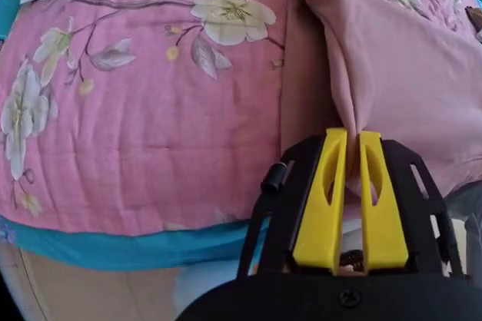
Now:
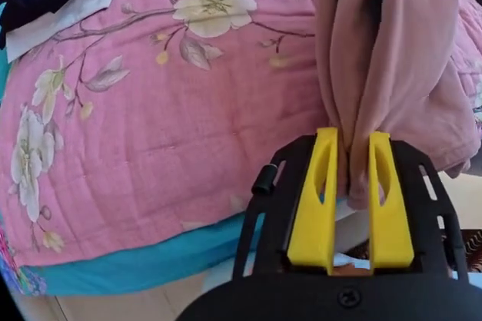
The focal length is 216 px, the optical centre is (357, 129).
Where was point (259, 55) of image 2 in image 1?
[267, 75]
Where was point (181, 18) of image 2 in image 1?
[199, 15]
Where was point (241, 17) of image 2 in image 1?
[257, 29]
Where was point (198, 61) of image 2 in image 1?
[207, 67]
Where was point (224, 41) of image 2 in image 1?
[236, 52]
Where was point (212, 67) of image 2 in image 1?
[219, 77]
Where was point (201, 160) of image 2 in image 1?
[192, 168]
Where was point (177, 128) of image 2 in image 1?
[174, 132]
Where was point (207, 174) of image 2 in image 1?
[196, 183]
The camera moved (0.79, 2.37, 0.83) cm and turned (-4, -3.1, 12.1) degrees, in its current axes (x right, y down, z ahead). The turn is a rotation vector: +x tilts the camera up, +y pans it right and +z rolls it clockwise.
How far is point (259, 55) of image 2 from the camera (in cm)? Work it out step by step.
In image 1: (267, 75)
Lens distortion: too large to triangulate
Depth by eye ≈ 19.7 cm
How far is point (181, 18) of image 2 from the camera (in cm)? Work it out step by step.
In image 1: (199, 15)
Lens distortion: too large to triangulate
Depth by eye ≈ 16.5 cm
